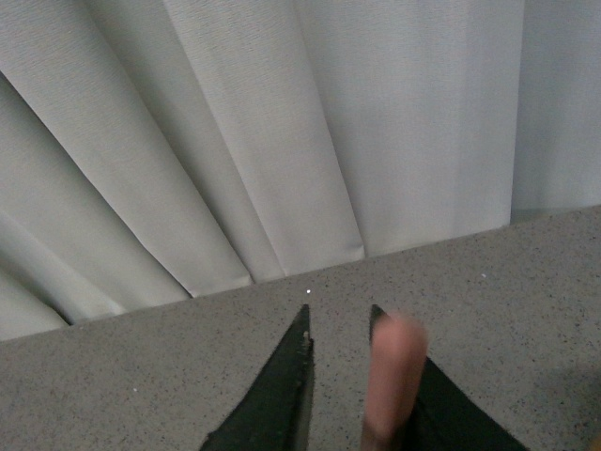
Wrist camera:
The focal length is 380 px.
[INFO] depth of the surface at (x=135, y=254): 16 in
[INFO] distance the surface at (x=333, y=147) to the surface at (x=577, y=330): 10 in
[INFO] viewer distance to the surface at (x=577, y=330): 13 in
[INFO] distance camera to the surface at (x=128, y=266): 17 in
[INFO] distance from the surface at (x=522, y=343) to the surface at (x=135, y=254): 15 in
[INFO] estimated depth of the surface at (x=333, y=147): 14 in
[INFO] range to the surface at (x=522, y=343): 13 in
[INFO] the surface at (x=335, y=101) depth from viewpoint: 13 in
